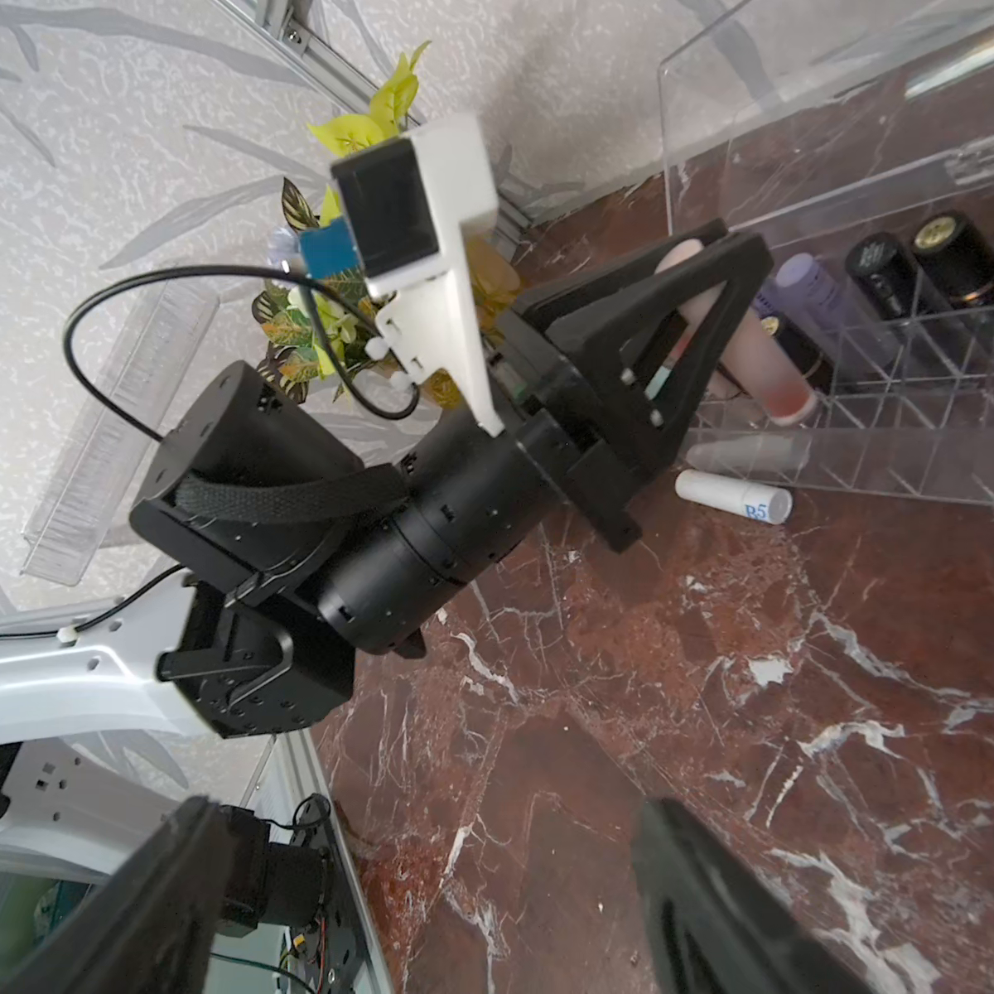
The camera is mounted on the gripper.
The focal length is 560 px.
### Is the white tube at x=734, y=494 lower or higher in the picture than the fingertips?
higher

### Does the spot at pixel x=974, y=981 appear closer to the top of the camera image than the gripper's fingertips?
no

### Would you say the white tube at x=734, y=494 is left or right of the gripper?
right

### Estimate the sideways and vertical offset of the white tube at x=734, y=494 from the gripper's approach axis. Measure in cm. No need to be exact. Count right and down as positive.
18, 5

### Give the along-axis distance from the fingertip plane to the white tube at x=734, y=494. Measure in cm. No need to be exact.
23

